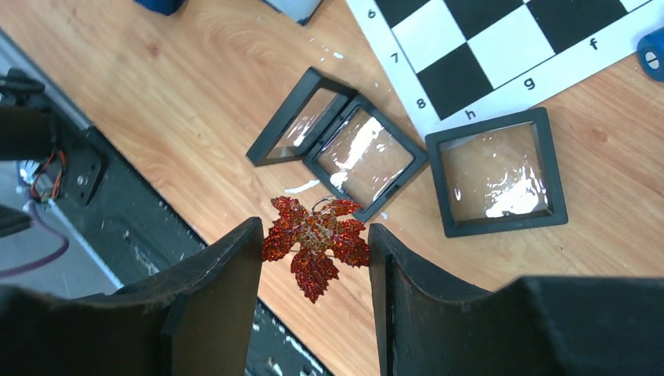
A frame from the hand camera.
1. How far is pixel [384, 74] from me, looking through this camera?
A) 24.2 centimetres
B) 39.4 centimetres
C) 14.8 centimetres
A
2. Tell me the distance from the viewpoint to pixel [636, 203].
A) 19.2 centimetres
B) 11.7 centimetres
C) 7.2 centimetres
A
3. How far does the camera sit from pixel [227, 281]?
A) 14.1 centimetres
B) 4.1 centimetres
C) 6.2 centimetres
D) 9.3 centimetres
D
4. Would you say pixel [517, 183] is behind pixel [82, 250], depth-wise, from the camera's view?
A) No
B) Yes
A
5. What is the depth value of pixel [31, 169]?
A) 75.1 centimetres
B) 43.0 centimetres
B
6. What is the direct line distance between pixel [82, 250] and pixel [227, 281]?
A) 27.4 centimetres
B) 18.1 centimetres
C) 41.5 centimetres
C
7. How far away from the viewer does pixel [80, 168] sit?
A) 38.0 centimetres
B) 65.9 centimetres
A
